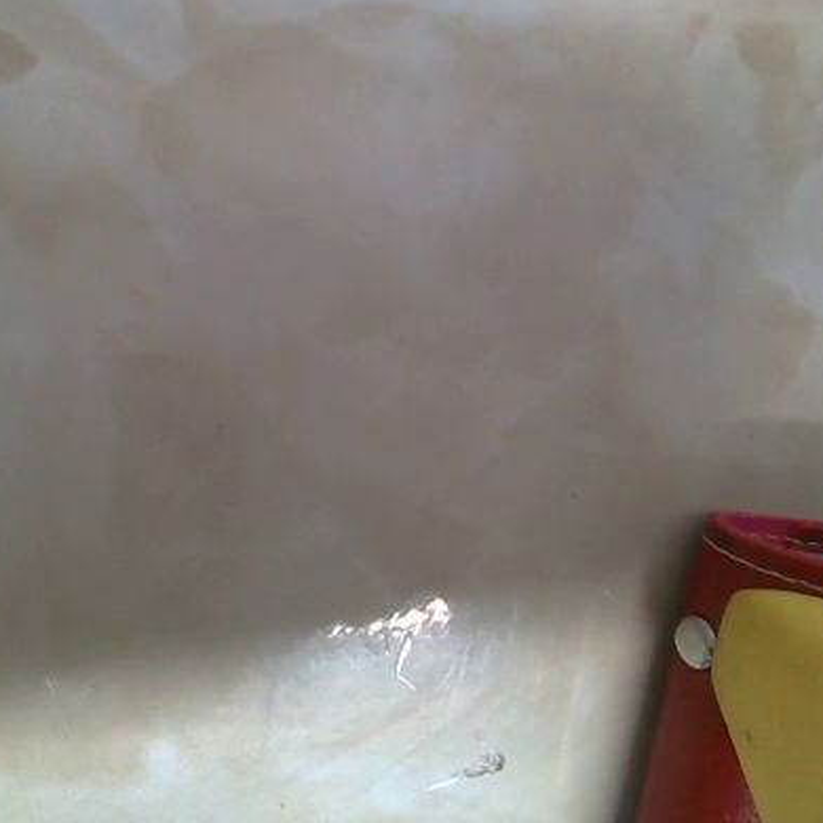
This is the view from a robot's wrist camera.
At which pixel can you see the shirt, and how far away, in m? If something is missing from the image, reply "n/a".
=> n/a
